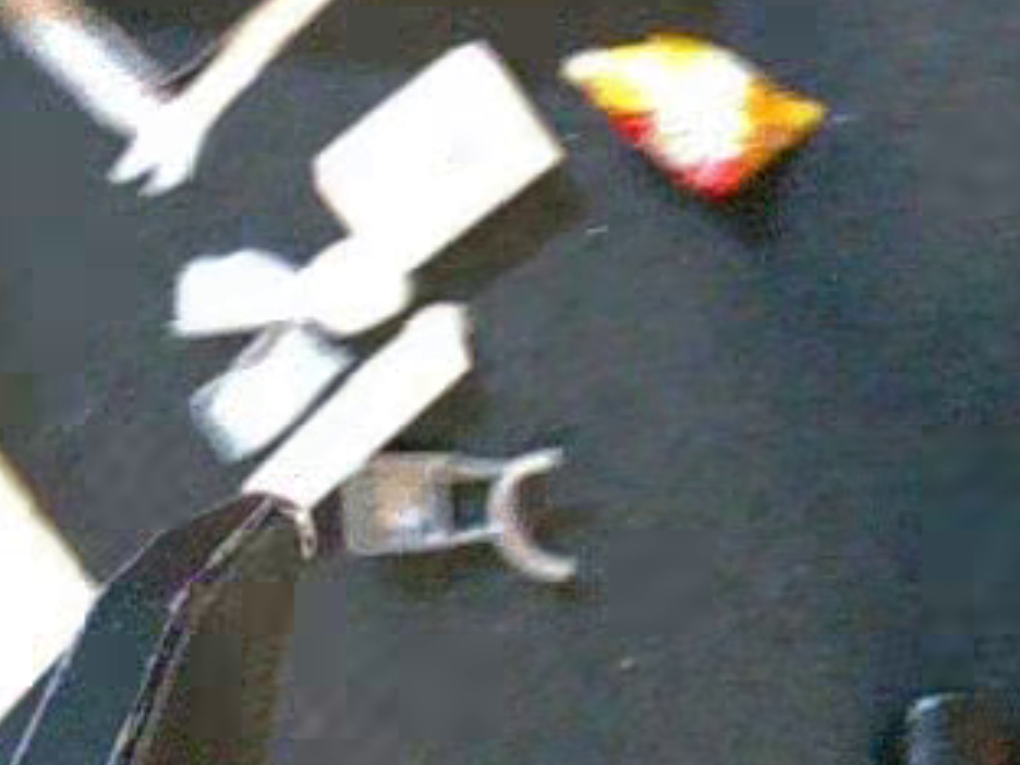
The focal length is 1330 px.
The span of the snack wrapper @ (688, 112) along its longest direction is 0.12 meters.
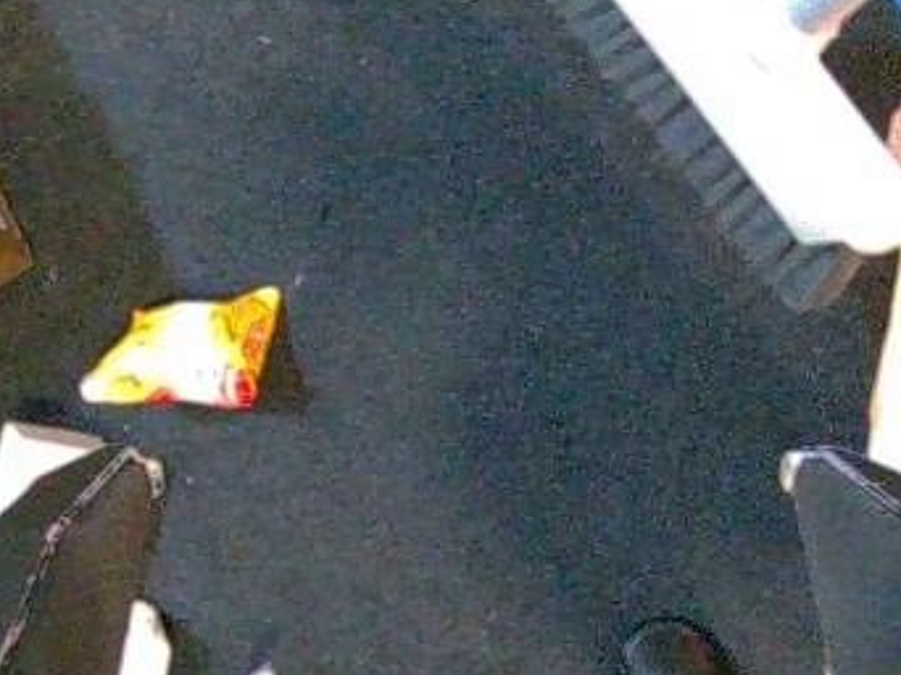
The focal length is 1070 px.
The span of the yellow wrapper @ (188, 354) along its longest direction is 0.10 meters.
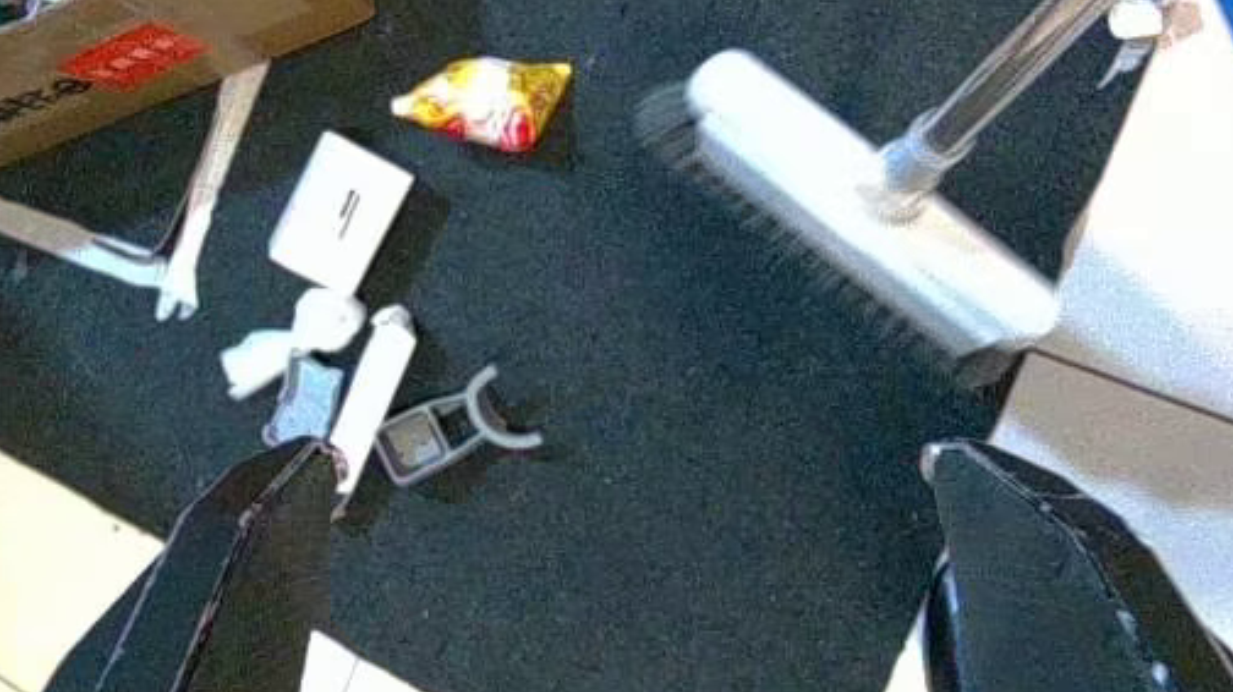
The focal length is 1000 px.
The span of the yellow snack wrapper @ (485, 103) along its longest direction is 0.12 meters.
